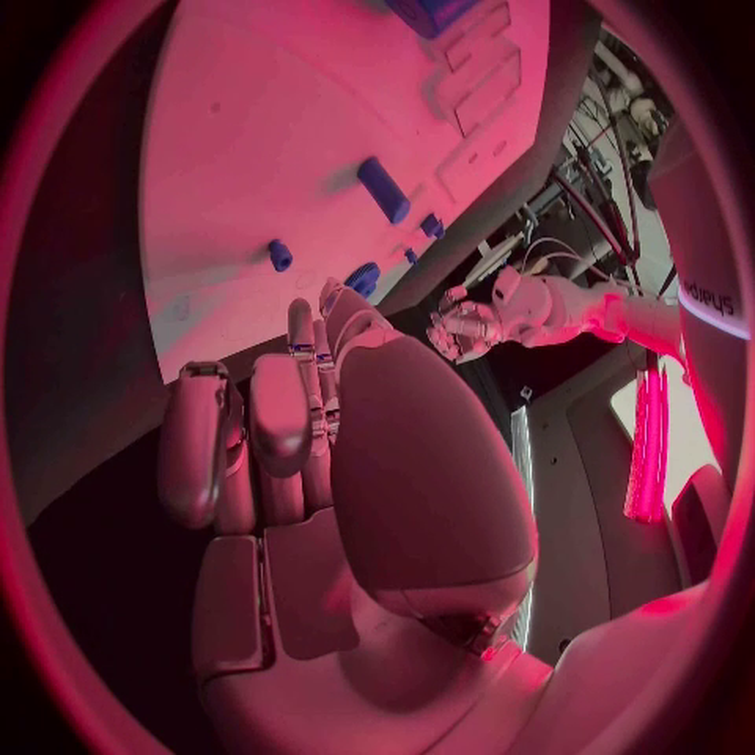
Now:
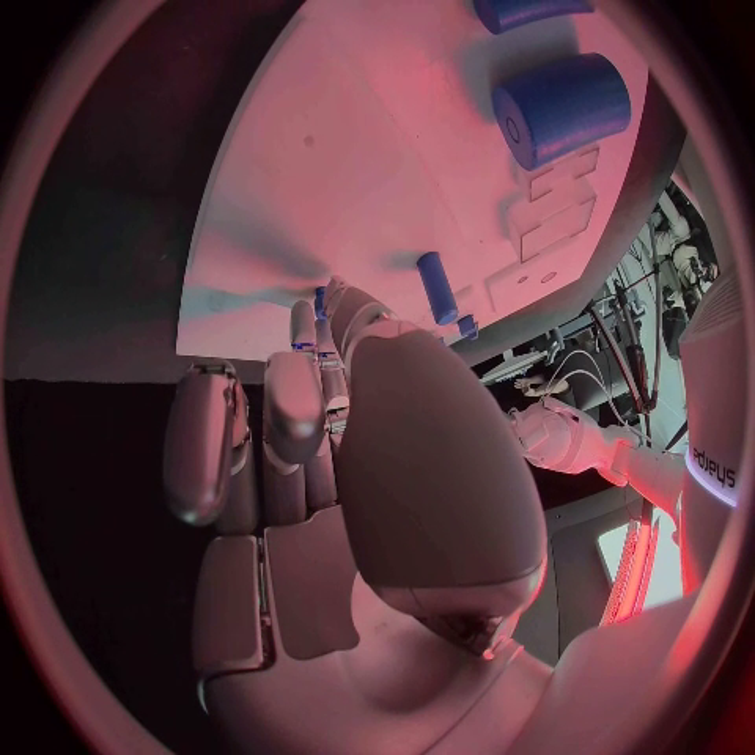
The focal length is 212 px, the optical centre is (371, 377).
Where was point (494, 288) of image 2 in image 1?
[447, 177]
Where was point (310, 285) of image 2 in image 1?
[264, 246]
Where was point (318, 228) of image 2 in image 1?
[252, 186]
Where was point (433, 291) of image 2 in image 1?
[380, 194]
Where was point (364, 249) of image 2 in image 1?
[303, 186]
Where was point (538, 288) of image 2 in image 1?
[493, 164]
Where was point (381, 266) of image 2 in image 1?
[325, 196]
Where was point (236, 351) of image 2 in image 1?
[217, 350]
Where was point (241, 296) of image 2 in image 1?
[203, 291]
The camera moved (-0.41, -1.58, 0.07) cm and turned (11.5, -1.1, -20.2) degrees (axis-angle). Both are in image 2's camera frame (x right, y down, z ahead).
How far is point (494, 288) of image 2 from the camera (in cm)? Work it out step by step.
Match in image 1: (447, 177)
Lens distortion: too large to triangulate
Depth ≈ 20.7 cm
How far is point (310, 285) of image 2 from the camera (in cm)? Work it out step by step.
Match in image 1: (264, 246)
Lens distortion: too large to triangulate
Depth ≈ 14.0 cm
